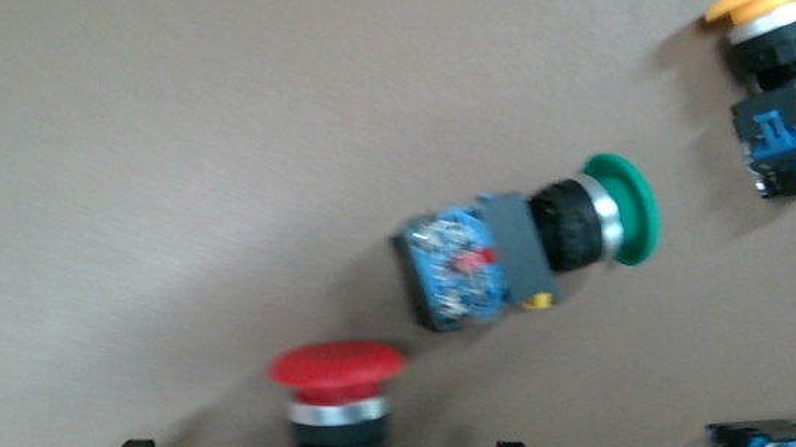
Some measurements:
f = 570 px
Measured along its longest side, the red-capped button located at column 334, row 372 is about 37 millimeters.
Along the camera's viewing axis, the red-capped button located at column 334, row 372 is 163 millimeters out.
